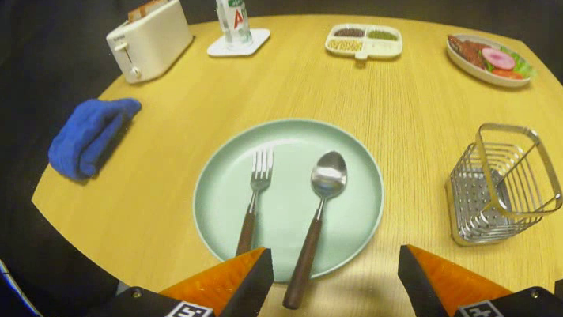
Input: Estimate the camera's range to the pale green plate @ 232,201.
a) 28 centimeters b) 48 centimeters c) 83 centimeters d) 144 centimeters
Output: a) 28 centimeters
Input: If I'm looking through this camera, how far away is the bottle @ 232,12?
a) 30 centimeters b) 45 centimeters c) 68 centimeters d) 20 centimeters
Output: b) 45 centimeters
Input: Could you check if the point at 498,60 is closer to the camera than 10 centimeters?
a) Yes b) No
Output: b) No
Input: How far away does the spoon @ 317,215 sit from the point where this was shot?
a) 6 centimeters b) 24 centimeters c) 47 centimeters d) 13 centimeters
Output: b) 24 centimeters
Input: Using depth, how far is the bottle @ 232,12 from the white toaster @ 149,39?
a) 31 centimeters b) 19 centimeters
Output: b) 19 centimeters
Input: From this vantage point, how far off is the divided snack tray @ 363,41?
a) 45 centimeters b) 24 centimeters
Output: a) 45 centimeters
